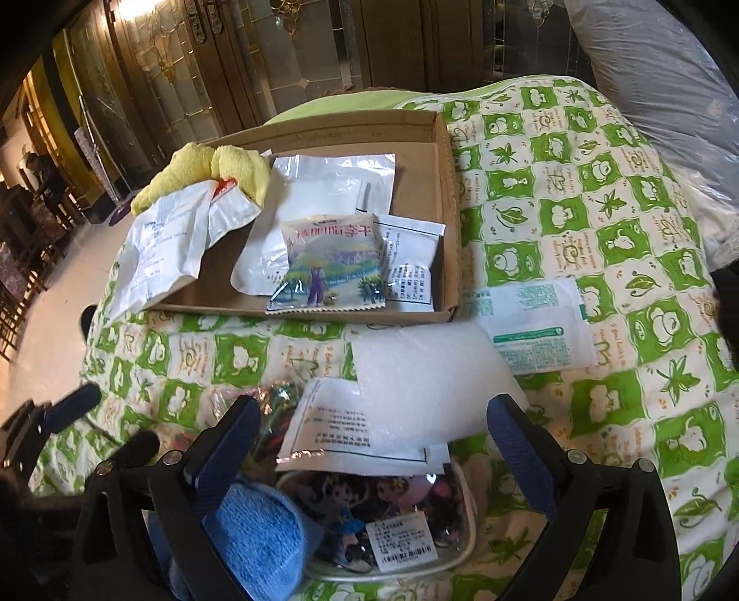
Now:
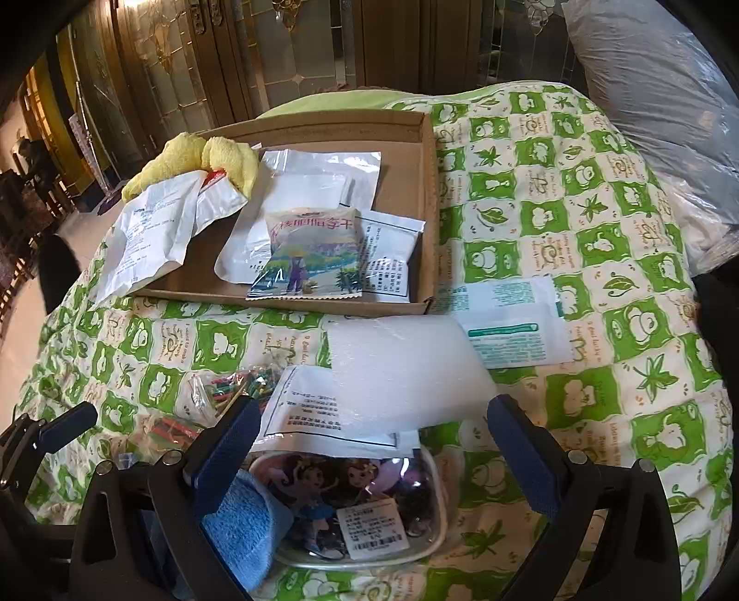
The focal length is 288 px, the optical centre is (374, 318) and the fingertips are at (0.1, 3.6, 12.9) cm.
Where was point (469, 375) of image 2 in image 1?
[495, 384]
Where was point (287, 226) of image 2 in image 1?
[304, 235]
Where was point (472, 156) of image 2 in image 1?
[487, 154]
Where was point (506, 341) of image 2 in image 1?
[532, 346]
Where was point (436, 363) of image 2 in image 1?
[463, 373]
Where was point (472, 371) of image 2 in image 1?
[499, 380]
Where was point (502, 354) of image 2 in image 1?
[528, 360]
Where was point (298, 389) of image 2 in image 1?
[323, 404]
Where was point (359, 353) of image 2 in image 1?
[383, 364]
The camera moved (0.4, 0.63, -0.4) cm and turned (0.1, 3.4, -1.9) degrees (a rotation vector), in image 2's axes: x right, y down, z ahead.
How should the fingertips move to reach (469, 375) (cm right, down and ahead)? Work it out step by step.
Same point in image 1: (495, 384)
Lens distortion: too large to triangulate
Depth by eye ≈ 14.3 cm
Right of the camera ≈ 5.0 cm
Down from the camera ≈ 3.0 cm
Offset = (right, down, depth) - fingertips = (5.0, 3.0, 14.3) - (0.1, 3.6, 12.9) = (4.9, -0.6, 1.4) cm
Between the fingers? maybe
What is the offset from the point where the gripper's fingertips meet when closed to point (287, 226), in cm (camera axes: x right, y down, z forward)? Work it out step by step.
Same point in image 1: (304, 235)
Lens distortion: small
Corrected for the turn = (304, 235) rotated by (-0.1, -3.4, 1.9) degrees = (289, 232)
Parallax in y = 232 - 226 = 6 px, too small to triangulate
Depth by eye ≈ 18.0 cm
Right of the camera ≈ -5.8 cm
Down from the camera ≈ -6.1 cm
Offset = (right, down, depth) - fingertips = (-5.8, -6.1, 18.0) - (0.1, 3.6, 12.9) = (-5.9, -9.7, 5.1) cm
Between the fingers? no
